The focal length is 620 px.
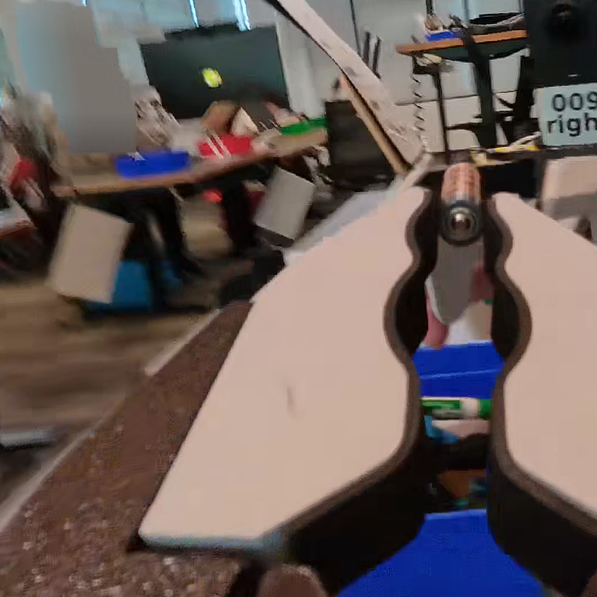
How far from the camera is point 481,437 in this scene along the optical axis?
412 millimetres

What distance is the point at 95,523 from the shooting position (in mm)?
74

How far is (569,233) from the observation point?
0.331 feet

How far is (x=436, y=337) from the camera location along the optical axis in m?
0.474

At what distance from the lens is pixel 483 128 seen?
9.294ft

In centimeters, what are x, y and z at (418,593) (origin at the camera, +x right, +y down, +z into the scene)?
(7.0, 15.8, 34.1)

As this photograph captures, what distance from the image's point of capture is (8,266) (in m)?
5.732

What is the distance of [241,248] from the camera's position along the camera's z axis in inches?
183.23

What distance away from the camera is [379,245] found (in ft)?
0.350

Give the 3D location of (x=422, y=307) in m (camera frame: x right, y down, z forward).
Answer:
(0.022, 0.001, 0.104)

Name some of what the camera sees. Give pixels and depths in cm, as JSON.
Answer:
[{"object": "shiny metal-ended battery", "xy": [458, 210], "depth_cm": 12.8}]
